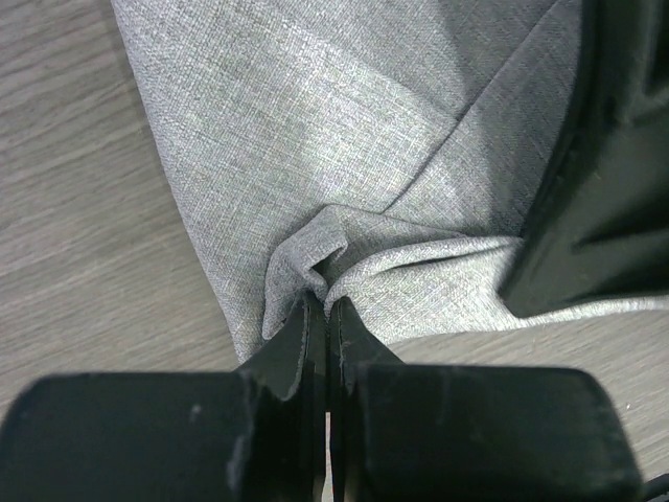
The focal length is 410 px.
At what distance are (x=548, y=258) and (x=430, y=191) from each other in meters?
0.046

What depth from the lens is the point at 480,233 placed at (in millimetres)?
163

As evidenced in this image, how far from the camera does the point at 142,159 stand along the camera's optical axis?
0.136 metres

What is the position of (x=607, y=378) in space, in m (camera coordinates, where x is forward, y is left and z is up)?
(0.200, -0.134, -0.061)

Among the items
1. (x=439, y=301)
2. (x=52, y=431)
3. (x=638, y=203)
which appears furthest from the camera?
(x=439, y=301)

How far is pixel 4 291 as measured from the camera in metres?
0.139

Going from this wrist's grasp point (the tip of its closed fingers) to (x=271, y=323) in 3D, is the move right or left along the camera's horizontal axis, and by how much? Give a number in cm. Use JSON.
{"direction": "left", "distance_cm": 2.0}

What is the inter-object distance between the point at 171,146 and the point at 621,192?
0.436 ft

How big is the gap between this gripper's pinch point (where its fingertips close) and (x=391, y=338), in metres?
0.034

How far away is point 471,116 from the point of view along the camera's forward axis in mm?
148

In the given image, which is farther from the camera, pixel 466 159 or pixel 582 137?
pixel 466 159

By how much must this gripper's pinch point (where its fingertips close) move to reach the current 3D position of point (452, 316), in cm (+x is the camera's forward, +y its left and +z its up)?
(1.1, -4.9, -0.6)

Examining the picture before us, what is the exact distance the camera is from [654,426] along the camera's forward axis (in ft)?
0.706

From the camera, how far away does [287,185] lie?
0.144 m

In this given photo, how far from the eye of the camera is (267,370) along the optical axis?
79 mm

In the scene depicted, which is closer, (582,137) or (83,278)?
(582,137)

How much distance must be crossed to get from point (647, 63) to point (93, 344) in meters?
0.181

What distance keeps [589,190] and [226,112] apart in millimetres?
111

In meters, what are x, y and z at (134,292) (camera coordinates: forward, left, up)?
(0.147, 0.073, -0.014)

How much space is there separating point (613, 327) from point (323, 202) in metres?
0.152

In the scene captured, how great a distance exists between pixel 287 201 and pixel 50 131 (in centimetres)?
7.8

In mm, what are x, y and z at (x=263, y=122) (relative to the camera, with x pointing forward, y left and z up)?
(137, 24, 44)

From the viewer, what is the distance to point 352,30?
0.442 ft

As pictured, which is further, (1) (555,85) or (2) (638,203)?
(1) (555,85)

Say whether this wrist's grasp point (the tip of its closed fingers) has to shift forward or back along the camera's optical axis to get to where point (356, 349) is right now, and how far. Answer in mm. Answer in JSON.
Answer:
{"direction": "back", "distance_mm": 58}

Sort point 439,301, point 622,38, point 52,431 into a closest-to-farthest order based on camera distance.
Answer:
point 52,431, point 622,38, point 439,301

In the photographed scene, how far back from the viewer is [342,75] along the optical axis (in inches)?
5.41
